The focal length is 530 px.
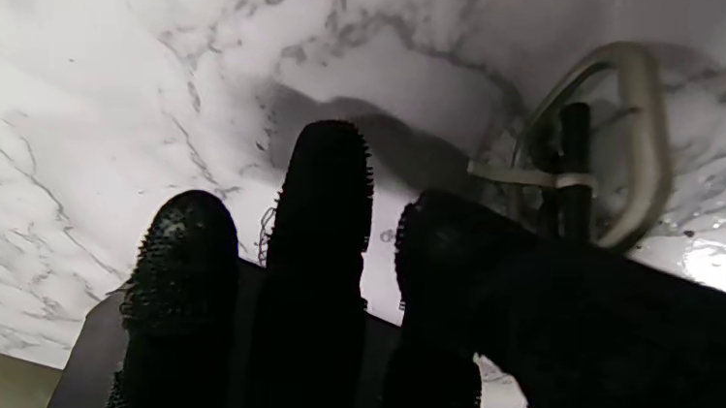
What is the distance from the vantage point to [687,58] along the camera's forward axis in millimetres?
93

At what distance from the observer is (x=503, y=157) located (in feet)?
0.407

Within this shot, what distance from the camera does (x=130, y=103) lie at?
132mm

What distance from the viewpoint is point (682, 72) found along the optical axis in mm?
96

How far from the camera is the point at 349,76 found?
11.2 cm

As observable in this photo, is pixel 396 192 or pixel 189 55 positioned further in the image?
pixel 396 192

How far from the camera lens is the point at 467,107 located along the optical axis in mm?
113

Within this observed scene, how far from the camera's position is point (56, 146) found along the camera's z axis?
0.155 meters

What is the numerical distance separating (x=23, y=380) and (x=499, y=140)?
0.609 m

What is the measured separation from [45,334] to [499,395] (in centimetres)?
29.6

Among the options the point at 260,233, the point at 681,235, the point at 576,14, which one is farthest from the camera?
the point at 260,233

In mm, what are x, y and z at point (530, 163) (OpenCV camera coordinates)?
(38, -9, 119)

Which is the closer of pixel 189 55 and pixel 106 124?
pixel 189 55

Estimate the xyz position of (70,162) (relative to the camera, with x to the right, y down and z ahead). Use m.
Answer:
(-0.087, -0.012, 0.161)

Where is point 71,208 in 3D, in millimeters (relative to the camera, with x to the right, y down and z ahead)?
(-101, 2, 188)

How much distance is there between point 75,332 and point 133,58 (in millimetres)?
279

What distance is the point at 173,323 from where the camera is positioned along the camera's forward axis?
0.306 ft

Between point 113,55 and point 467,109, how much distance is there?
7.9cm

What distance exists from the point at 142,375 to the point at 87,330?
214 mm

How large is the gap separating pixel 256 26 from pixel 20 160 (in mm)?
104

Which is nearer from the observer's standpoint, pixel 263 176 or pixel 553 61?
pixel 553 61

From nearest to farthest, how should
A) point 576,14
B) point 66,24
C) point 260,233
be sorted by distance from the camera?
point 576,14
point 66,24
point 260,233

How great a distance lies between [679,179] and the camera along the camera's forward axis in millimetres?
121
